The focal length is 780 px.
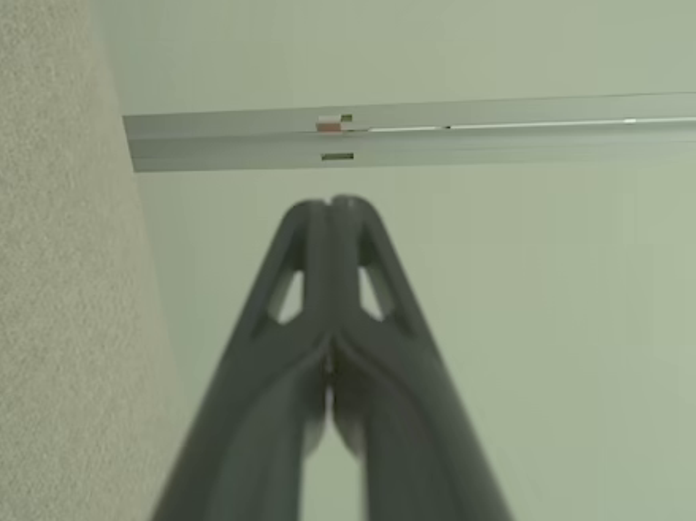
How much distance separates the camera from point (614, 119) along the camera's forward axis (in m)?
0.795

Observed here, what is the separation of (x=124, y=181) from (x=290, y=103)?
1.174ft

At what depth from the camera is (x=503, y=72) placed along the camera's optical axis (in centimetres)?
76.1

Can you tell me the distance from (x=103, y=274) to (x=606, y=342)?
733 mm

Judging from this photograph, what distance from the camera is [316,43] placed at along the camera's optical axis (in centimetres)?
74.2

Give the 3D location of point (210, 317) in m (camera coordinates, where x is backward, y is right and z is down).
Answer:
(-0.947, -0.168, 0.068)

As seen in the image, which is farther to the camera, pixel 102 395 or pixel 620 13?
pixel 620 13

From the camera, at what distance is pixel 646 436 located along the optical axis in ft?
3.530

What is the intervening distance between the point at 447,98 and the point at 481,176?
0.106 m

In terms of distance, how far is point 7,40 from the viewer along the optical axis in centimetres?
29.6

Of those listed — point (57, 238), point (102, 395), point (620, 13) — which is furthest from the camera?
point (620, 13)

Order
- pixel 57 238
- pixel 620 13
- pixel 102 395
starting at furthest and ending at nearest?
1. pixel 620 13
2. pixel 102 395
3. pixel 57 238

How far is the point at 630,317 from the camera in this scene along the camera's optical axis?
95.8cm

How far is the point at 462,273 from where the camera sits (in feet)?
2.998

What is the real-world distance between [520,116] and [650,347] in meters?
0.373

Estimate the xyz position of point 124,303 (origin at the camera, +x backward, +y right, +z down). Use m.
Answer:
(-0.437, -0.127, 0.024)

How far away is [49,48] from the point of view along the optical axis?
341 millimetres

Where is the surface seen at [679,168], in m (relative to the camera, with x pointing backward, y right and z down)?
(-0.839, 0.354, -0.101)

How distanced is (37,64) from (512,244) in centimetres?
65.8

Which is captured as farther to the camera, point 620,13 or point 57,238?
point 620,13

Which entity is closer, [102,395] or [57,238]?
[57,238]

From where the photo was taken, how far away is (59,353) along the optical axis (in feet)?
1.140

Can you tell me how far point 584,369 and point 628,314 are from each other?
9.6cm
